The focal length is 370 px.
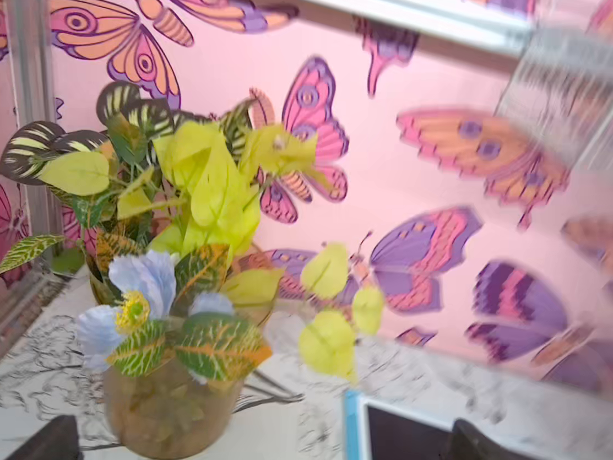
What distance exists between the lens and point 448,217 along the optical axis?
525mm

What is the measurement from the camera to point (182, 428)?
330 mm

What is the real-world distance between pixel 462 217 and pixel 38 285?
58.2 centimetres

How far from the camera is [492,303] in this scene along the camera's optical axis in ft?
1.934

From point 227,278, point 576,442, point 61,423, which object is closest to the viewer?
point 61,423

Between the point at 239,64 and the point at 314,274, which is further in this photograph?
the point at 239,64

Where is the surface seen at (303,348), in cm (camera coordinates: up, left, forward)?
(-8.1, 0.5, 27.2)

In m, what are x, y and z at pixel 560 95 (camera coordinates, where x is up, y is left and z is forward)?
(0.139, -0.277, 0.448)

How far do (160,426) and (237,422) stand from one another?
9.9 cm

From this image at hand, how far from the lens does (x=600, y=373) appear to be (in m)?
0.647

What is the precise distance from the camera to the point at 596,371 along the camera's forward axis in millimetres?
644

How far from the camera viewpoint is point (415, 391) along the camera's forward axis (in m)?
0.511

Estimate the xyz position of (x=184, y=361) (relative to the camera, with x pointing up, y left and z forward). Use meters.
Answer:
(-0.071, 0.071, 0.206)

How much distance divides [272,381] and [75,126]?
404mm

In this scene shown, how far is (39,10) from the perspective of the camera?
1.270 ft

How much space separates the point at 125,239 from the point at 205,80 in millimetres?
245

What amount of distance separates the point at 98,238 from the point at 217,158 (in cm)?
10.6

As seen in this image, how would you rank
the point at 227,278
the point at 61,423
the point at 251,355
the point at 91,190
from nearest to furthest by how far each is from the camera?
the point at 61,423
the point at 251,355
the point at 91,190
the point at 227,278

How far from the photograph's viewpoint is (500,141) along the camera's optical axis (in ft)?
1.565

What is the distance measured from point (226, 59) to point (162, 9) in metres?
0.086

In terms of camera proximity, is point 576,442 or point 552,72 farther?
point 576,442

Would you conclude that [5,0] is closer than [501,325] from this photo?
Yes

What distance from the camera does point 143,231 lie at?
298 millimetres
